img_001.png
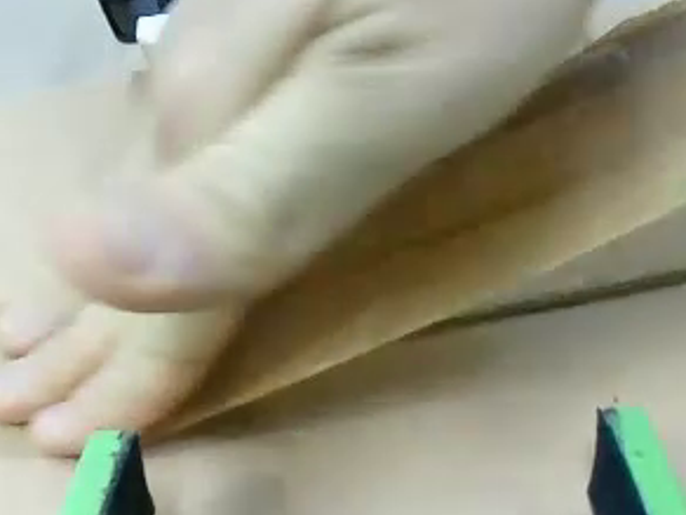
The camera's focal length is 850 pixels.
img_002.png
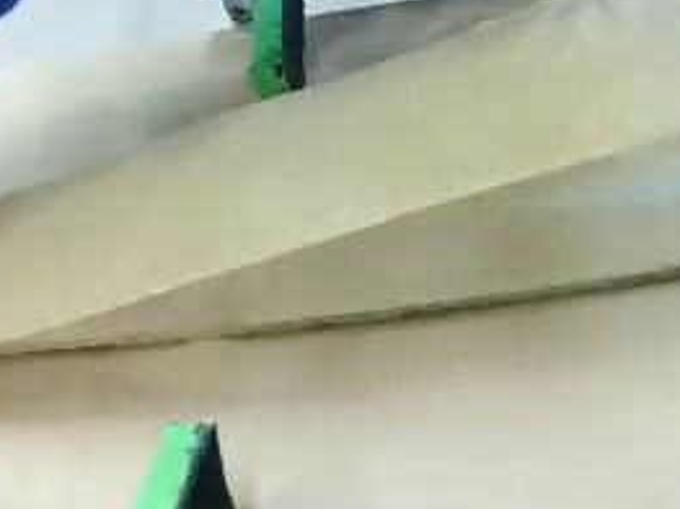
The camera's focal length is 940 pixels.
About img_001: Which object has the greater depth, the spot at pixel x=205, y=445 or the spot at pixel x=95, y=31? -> the spot at pixel x=95, y=31
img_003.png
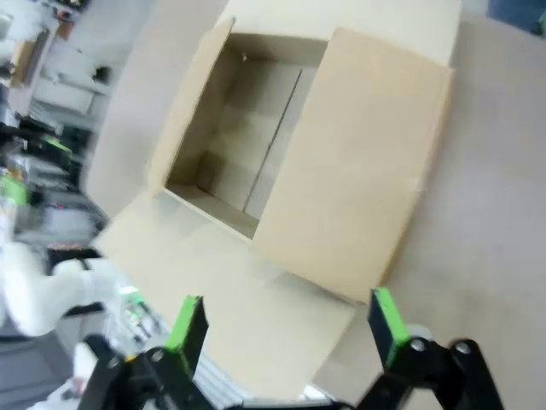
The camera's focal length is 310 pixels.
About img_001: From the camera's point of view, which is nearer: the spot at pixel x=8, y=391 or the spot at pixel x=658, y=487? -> the spot at pixel x=658, y=487
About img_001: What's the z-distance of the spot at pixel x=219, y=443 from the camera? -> roughly 7.4 inches
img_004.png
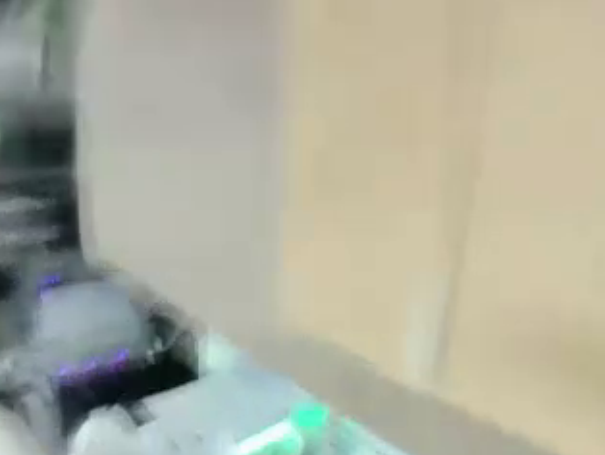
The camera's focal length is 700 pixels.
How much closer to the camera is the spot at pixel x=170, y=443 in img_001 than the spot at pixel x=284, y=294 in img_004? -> 8.9 inches
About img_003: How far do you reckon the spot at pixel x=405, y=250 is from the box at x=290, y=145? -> roughly 7.7 inches
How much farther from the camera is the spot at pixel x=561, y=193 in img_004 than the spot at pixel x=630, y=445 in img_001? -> 5.8 inches
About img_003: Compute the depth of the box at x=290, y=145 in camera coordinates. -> roughly 10.9 inches
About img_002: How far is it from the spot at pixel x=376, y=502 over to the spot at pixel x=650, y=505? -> roughly 2.0 inches
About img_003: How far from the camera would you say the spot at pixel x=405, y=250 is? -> roughly 13.9 inches
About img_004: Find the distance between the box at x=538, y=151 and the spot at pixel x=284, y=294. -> roughly 7.5 inches
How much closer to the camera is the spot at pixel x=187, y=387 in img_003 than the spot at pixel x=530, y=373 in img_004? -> 8.3 inches
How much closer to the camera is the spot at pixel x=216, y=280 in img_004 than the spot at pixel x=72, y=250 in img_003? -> 47.9 inches
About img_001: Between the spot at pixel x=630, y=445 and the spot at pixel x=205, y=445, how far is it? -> roughly 4.0 inches
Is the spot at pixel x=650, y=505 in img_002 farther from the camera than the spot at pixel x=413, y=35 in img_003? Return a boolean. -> false
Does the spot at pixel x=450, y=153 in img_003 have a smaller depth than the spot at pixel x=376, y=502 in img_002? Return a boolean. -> false
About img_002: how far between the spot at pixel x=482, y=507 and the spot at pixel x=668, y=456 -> roughly 1.4 inches
